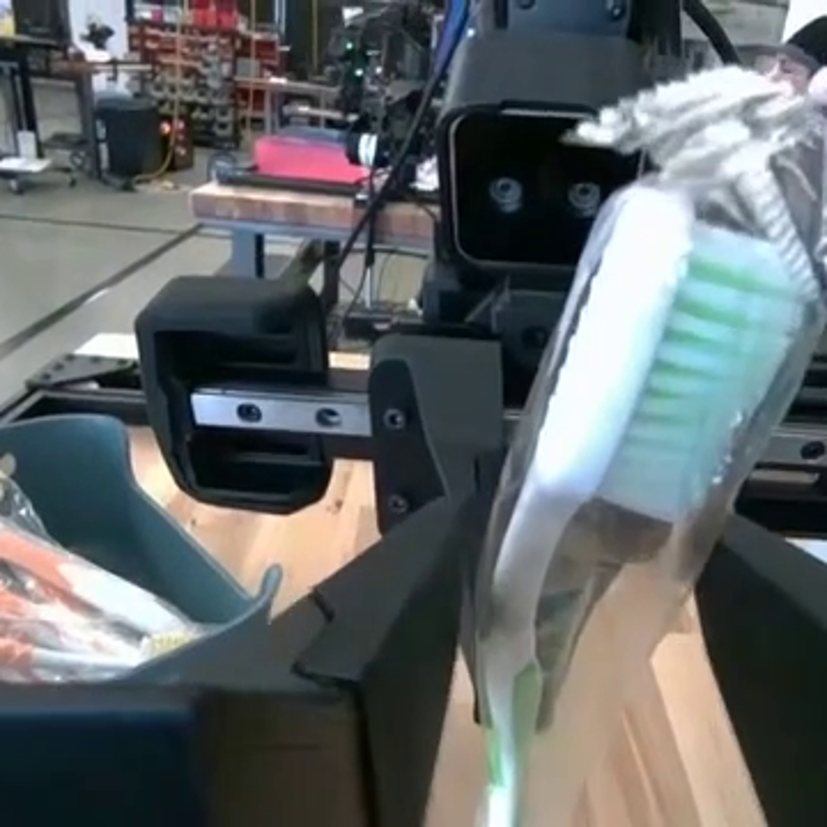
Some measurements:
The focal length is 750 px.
1. Measure the sideways offset of the grey bin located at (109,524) from the jaws. Roughly is fine. Reply in plain English.
Just about 22cm left.
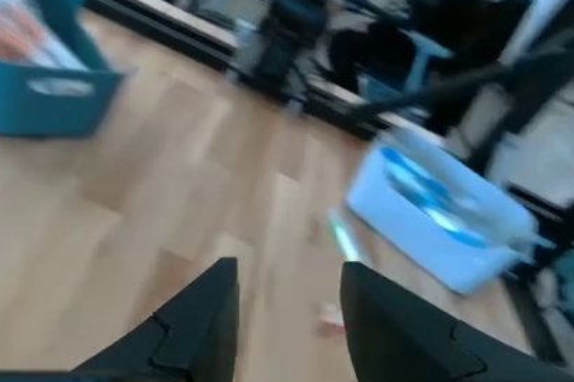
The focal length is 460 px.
2. Measure the sideways offset of the teal bin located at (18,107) from the jaws. Roughly is fine. Reply in plain English.
Just about 20cm left.
